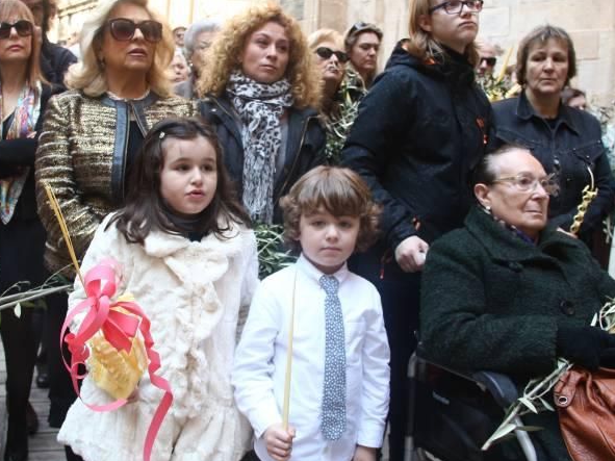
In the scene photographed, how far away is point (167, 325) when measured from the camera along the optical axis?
2.70 meters

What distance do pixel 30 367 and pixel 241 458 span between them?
5.16ft

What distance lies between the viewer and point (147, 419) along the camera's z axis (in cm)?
267

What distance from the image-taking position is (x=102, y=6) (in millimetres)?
3419

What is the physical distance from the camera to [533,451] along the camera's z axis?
2.56 metres

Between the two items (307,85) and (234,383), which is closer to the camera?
(234,383)

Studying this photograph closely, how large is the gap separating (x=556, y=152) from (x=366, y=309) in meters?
1.81

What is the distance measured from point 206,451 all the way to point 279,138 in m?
1.40

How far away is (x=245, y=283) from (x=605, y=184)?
7.26 ft

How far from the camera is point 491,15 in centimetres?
885

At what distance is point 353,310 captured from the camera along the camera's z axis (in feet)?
9.27

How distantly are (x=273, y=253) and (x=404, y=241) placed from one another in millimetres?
511

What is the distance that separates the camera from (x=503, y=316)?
2960 millimetres

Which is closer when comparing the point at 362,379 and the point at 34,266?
the point at 362,379

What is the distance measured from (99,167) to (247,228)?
2.25 feet

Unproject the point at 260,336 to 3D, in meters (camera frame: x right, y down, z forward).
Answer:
(-0.15, 0.35, 2.73)

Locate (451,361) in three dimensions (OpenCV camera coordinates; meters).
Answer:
(0.49, 0.45, 2.86)

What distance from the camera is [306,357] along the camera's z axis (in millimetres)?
2732

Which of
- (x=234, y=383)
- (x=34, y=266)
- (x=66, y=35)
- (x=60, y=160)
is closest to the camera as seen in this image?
(x=234, y=383)

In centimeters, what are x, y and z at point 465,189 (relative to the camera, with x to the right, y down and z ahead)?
(66, -17, 353)

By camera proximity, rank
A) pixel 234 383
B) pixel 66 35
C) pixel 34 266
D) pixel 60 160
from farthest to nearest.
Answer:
pixel 66 35 → pixel 34 266 → pixel 60 160 → pixel 234 383

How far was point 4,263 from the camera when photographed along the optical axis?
3753 millimetres

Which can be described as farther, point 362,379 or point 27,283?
point 27,283
